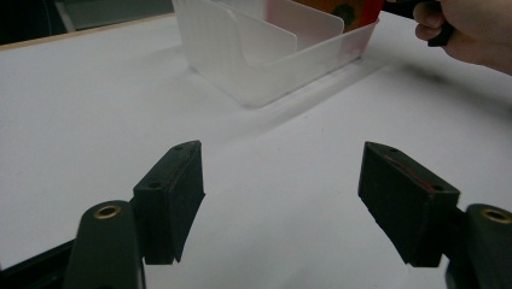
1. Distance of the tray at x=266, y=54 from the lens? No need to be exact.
Around 28cm.
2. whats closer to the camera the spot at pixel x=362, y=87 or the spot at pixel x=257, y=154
The spot at pixel x=257, y=154, I think.
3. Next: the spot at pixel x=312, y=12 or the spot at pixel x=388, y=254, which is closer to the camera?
The spot at pixel x=388, y=254 is closer.
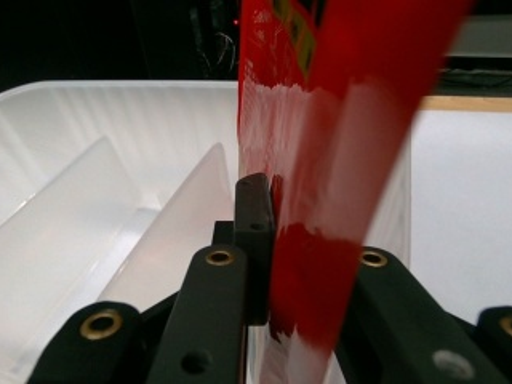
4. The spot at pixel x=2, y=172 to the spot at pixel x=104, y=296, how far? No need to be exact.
approx 15cm
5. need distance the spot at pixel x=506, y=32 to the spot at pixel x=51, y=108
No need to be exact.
I'd say 171cm.
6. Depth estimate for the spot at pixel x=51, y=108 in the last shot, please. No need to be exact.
Estimated at 22cm.
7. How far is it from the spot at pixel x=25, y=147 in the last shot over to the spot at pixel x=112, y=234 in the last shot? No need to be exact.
approx 8cm
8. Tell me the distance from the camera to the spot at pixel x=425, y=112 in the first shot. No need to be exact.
About 28cm.
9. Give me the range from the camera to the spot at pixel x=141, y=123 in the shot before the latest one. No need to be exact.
Around 24cm.
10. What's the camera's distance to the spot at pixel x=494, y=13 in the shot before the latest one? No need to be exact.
About 25cm.
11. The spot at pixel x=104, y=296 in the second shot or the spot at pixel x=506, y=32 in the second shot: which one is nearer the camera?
The spot at pixel x=104, y=296 in the second shot is the nearer one.
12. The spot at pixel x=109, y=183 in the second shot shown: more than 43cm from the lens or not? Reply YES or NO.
NO.
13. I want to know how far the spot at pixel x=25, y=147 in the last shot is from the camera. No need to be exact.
22cm.
